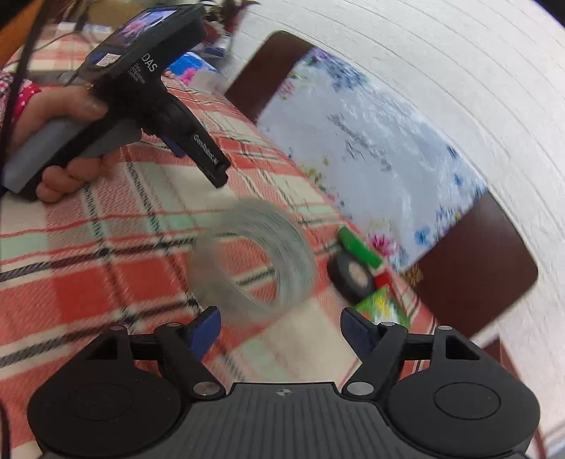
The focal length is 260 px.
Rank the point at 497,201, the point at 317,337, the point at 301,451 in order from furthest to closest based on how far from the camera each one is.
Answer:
the point at 497,201
the point at 317,337
the point at 301,451

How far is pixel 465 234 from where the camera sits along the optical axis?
0.38 m

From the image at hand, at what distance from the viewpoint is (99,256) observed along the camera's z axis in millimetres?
136

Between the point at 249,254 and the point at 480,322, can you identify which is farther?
the point at 480,322

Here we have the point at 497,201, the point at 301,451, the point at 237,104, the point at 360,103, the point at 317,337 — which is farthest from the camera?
the point at 237,104

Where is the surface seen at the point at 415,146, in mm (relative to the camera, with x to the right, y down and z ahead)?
(222, -176, 397)

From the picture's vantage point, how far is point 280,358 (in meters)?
0.18

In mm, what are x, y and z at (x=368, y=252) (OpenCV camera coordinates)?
(102, 8, 327)

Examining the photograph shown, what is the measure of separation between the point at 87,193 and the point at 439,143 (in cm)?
49.3

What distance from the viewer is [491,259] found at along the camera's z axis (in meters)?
0.35

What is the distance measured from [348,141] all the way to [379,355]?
45.6cm

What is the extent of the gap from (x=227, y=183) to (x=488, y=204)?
1.365 feet

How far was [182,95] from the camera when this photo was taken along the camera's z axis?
0.40 m

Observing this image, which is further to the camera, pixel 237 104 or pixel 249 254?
pixel 237 104

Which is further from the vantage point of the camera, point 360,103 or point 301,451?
point 360,103

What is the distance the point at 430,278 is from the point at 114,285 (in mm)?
461

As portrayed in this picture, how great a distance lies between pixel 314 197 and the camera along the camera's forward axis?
0.42 m

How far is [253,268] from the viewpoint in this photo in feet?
0.74

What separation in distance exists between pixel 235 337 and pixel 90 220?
0.13 metres

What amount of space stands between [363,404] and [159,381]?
5.0 cm

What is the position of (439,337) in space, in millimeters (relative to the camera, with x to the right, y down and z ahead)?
(52, 31, 76)

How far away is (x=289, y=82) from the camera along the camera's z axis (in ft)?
1.61

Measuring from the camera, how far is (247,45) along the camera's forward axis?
0.54 meters
